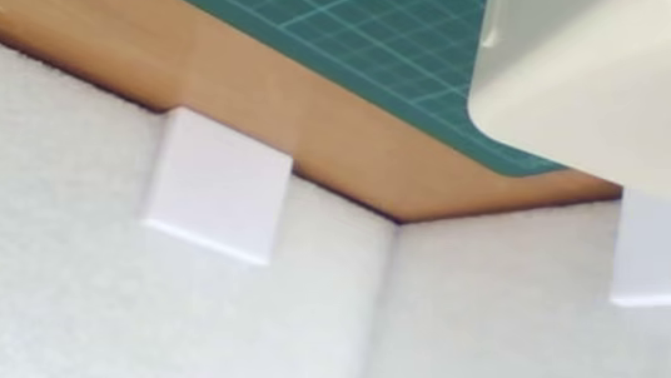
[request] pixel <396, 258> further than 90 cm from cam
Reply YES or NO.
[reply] NO
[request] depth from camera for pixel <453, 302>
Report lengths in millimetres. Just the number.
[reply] 531
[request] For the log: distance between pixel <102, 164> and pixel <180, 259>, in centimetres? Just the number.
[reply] 6
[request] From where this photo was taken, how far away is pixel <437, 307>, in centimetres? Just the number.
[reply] 54
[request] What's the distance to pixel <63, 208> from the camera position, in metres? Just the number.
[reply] 0.47
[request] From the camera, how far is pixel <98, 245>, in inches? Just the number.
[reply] 19
